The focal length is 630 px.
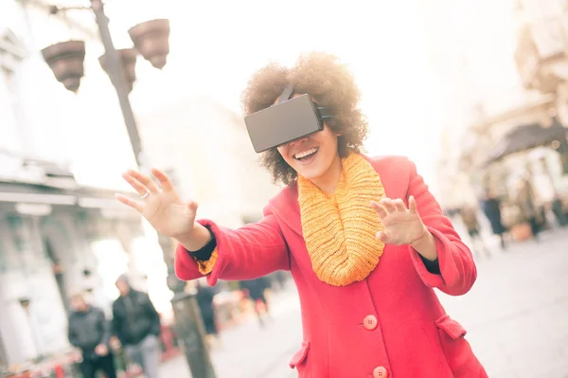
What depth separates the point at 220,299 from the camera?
62.1 ft

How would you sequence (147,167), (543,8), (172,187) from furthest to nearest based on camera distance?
(543,8) > (147,167) > (172,187)

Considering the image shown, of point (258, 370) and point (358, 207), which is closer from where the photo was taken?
point (358, 207)

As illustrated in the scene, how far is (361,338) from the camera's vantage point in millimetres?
2184

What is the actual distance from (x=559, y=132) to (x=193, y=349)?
39.4ft

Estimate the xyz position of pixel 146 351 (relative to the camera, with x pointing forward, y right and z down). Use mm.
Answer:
(8344, -1813, 2144)

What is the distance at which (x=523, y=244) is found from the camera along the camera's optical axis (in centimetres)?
1508

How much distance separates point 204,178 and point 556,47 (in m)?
22.5

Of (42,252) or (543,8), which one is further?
(543,8)

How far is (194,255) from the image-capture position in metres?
2.19

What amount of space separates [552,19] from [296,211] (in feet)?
49.9

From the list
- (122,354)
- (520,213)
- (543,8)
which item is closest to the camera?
(122,354)

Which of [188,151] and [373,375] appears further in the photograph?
[188,151]

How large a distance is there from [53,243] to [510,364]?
12.1 metres

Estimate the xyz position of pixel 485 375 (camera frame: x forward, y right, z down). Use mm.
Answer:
(2270, 720, 668)

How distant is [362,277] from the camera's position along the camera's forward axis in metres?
2.18

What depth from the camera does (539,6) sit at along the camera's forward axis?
19344mm

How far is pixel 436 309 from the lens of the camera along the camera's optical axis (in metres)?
2.24

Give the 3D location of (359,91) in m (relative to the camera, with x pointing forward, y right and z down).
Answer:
(2.60, 0.31, -0.40)

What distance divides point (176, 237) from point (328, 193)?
64 cm

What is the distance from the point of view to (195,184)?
1348 inches

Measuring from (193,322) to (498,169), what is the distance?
84.2 ft

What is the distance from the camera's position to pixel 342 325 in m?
2.22
